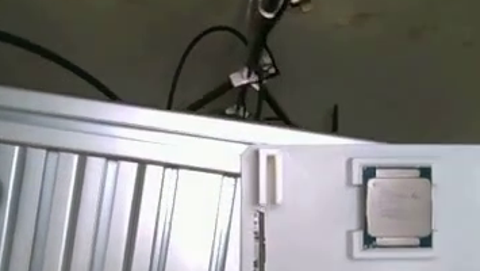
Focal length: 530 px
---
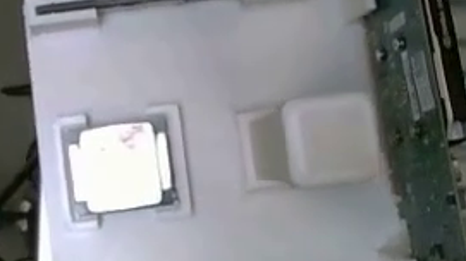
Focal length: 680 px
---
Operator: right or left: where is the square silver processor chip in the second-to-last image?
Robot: right
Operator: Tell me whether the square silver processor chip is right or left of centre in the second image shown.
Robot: left
